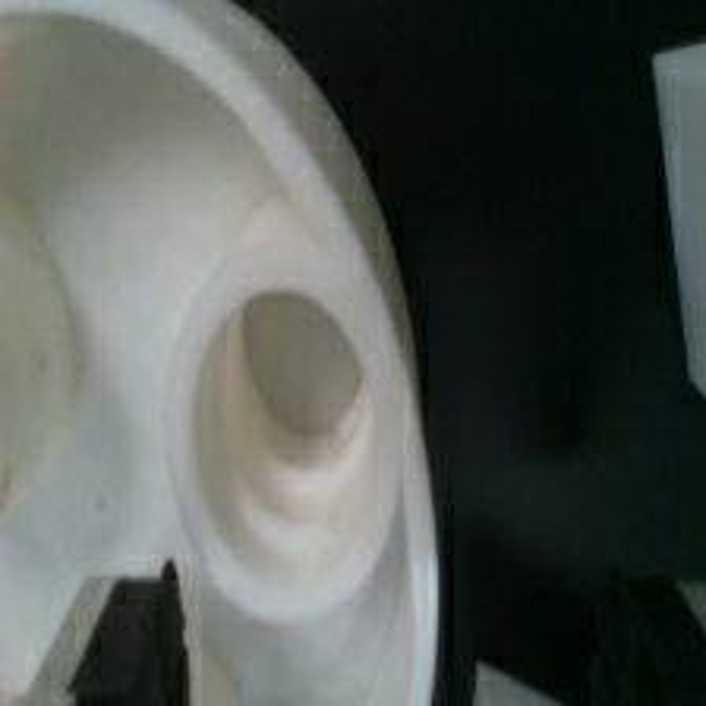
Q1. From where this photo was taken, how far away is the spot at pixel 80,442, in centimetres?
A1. roughly 9.4 centimetres

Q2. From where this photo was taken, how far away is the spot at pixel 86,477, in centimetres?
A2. roughly 9.6 centimetres

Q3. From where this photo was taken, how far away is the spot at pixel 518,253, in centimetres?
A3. roughly 9.2 centimetres

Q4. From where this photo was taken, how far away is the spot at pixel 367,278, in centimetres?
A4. roughly 6.6 centimetres

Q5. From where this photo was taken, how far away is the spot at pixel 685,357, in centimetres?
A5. roughly 9.5 centimetres

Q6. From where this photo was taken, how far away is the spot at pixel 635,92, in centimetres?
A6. roughly 8.6 centimetres

